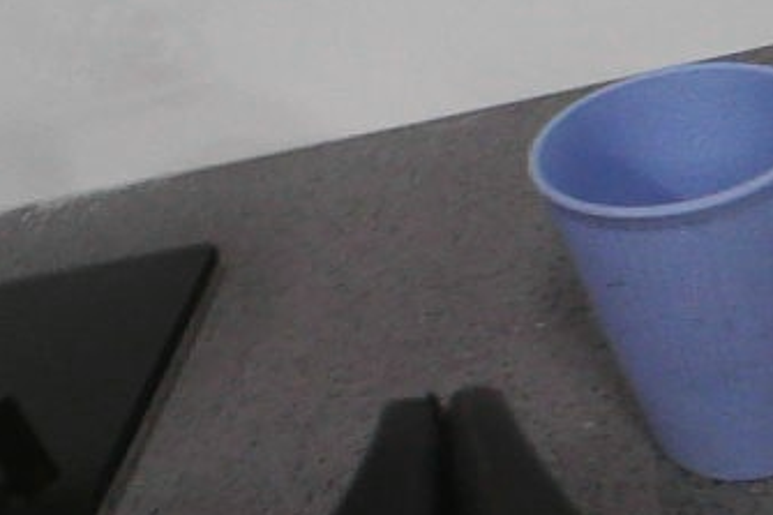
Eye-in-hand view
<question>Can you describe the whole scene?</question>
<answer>A blue cup-shaped container is on the right of a speckled grey-brown surface, with a flat black object on the left. A pale, plain area fills the top of the view, and the dark tips of a gripper show at the bottom.</answer>
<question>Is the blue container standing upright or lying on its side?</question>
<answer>It is standing upright.</answer>
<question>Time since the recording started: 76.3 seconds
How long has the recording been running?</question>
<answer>It has been running for 76.3 seconds.</answer>
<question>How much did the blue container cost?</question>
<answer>Can't tell from the photo.</answer>
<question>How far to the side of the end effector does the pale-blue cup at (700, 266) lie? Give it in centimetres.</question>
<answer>right by 6.5</answer>
